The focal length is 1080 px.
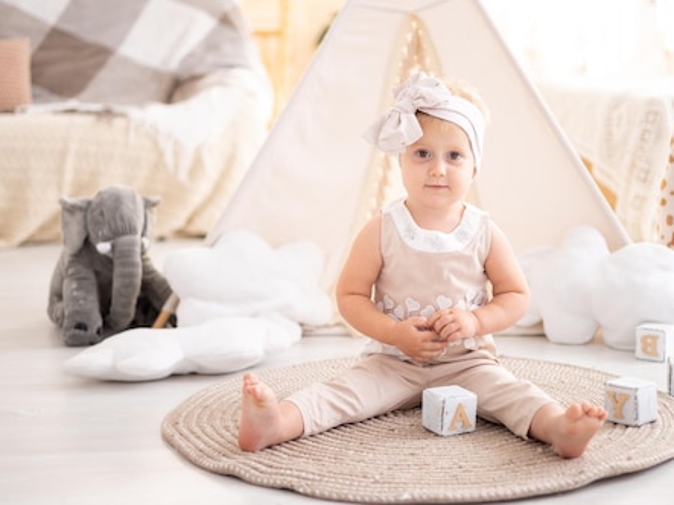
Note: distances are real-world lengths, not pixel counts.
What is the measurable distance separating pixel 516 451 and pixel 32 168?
264 centimetres

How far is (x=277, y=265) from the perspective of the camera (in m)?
2.44

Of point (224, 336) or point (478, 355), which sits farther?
point (224, 336)

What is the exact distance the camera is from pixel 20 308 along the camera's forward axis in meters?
2.76

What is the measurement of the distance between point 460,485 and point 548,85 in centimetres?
332

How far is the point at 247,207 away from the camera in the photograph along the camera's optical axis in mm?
2519

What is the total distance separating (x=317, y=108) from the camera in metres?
2.54

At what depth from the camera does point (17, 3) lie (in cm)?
451

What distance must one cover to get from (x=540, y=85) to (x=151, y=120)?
174cm

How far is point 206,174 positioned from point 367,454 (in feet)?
7.89

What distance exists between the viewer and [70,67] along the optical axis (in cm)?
440

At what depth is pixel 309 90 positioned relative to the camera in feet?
8.24

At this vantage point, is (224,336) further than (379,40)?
No

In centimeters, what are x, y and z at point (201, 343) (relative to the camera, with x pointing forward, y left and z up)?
(207, 26, -17)

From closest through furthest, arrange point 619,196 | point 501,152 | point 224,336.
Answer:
point 224,336 → point 501,152 → point 619,196

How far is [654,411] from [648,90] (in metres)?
2.09

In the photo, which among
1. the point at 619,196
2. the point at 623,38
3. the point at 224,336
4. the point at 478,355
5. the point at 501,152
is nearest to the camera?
the point at 478,355

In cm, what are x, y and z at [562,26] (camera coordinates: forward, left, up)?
(624, -131, 131)

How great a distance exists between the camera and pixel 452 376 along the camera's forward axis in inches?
68.7

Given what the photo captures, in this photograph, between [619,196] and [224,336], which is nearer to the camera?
[224,336]

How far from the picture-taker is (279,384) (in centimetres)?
197

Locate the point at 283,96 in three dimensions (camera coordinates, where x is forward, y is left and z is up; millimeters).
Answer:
(6601, 323, 948)

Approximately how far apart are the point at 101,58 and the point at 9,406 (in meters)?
2.76
